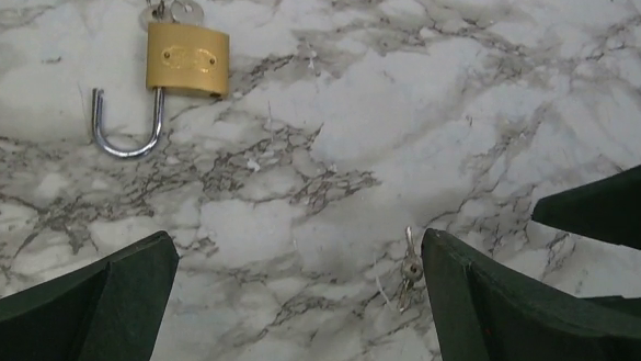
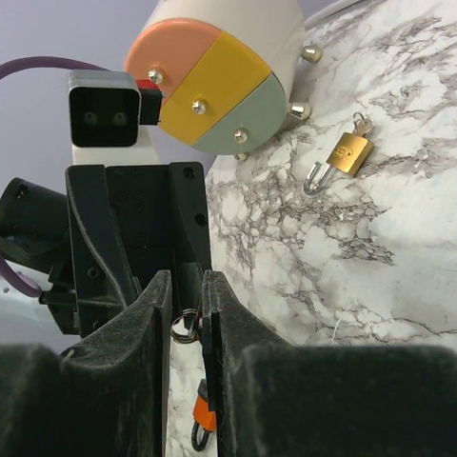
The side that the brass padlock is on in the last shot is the right.
